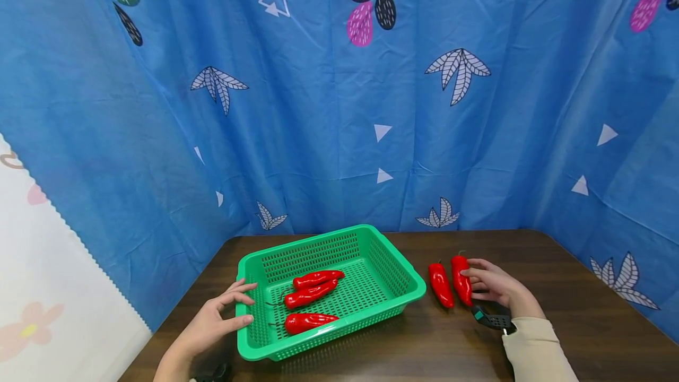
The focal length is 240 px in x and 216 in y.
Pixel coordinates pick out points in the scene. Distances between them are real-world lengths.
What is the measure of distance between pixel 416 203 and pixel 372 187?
0.139 meters

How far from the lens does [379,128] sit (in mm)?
655

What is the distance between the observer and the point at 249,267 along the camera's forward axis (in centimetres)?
56.0

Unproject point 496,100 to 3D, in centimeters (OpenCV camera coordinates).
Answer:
(37.9, -24.4, 59.2)

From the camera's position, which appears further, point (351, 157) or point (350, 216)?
point (350, 216)

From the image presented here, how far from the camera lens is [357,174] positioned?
0.703 metres

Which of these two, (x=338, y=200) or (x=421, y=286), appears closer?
(x=421, y=286)

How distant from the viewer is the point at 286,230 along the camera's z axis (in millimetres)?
816

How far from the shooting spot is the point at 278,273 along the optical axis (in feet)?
2.018

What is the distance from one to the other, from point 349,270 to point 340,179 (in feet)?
0.895

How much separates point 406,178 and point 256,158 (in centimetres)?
43.8

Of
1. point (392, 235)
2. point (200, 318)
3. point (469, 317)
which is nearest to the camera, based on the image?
point (200, 318)

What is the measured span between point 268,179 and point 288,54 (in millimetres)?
370

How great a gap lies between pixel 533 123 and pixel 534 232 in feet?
1.198

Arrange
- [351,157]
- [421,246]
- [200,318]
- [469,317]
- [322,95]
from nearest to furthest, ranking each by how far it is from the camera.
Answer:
[200,318]
[469,317]
[322,95]
[351,157]
[421,246]

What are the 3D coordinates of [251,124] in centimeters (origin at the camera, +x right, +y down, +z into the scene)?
(-24.0, -20.1, 66.1)

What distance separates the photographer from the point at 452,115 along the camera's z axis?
1.947 ft

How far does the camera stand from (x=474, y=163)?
0.682m

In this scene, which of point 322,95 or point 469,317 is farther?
point 322,95

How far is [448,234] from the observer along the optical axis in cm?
79.5

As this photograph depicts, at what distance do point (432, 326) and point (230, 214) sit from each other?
2.033 ft

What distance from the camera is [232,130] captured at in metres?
0.664

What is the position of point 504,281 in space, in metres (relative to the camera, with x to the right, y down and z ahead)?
(0.317, 0.194, 0.472)
